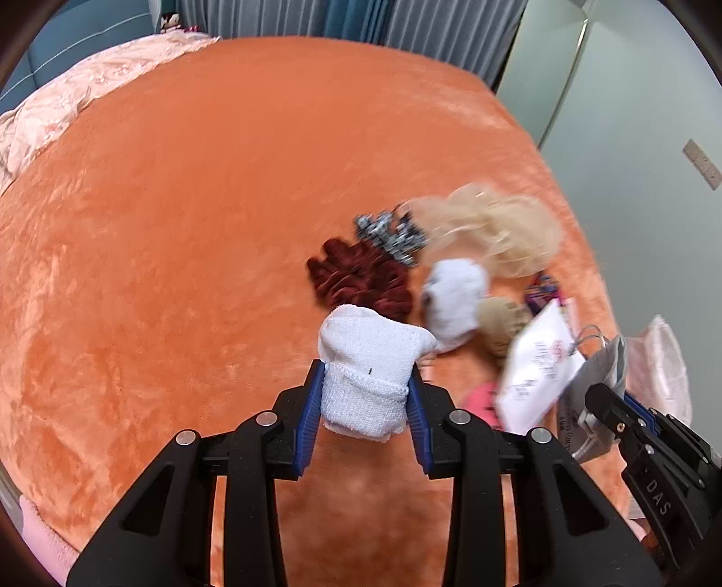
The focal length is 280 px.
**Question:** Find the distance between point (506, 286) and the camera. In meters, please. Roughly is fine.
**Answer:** About 0.26 m

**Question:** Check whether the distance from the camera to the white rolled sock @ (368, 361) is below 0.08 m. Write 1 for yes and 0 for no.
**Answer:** 0

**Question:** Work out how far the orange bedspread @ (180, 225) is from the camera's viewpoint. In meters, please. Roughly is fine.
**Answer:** About 0.23 m

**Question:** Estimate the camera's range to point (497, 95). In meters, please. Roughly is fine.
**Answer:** About 1.38 m

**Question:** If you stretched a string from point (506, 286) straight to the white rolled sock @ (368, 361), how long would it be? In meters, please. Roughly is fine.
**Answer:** About 0.22 m

